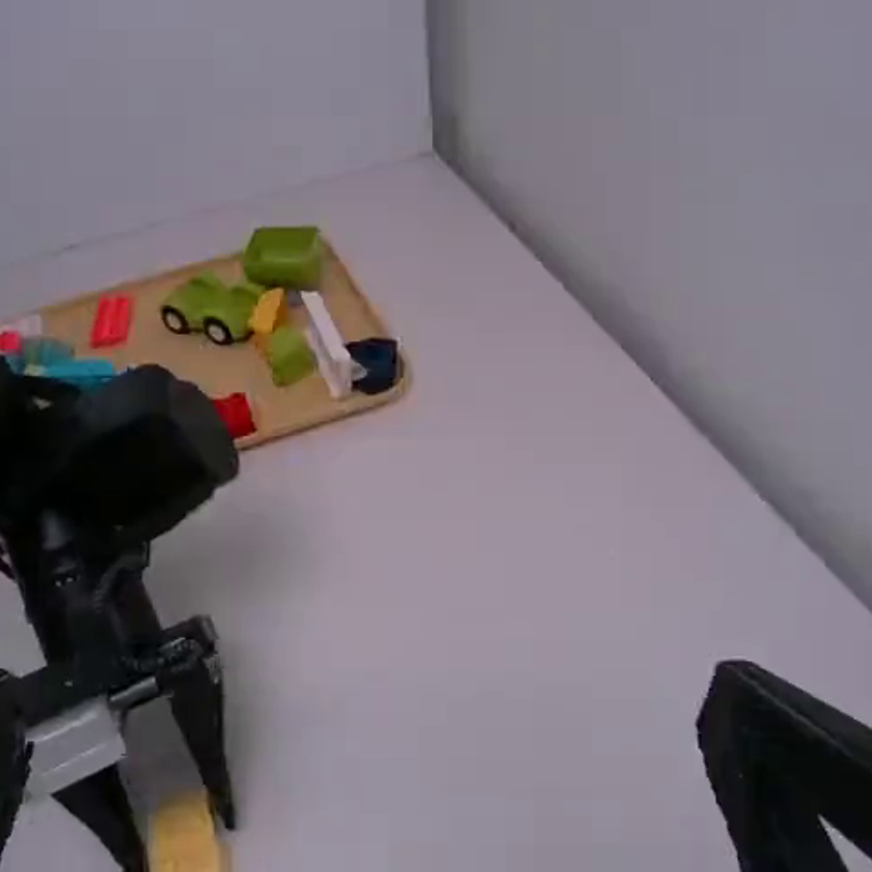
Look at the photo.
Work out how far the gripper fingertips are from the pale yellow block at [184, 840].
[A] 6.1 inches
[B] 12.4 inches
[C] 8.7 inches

B

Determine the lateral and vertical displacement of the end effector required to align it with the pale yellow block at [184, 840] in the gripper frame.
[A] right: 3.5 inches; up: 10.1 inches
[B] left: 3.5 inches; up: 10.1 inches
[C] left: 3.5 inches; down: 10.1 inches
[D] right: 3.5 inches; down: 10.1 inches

C

